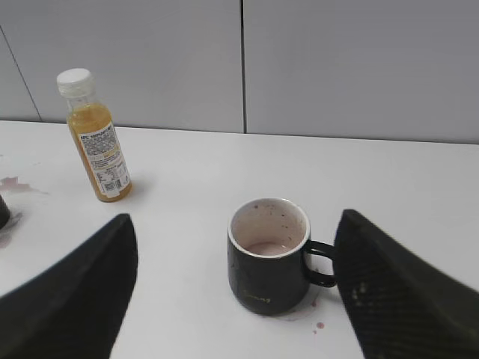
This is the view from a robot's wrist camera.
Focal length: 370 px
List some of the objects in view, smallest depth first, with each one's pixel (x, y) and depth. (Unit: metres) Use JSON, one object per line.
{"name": "black mug", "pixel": [269, 243], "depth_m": 0.429}
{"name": "orange bottle", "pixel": [90, 126], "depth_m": 0.446}

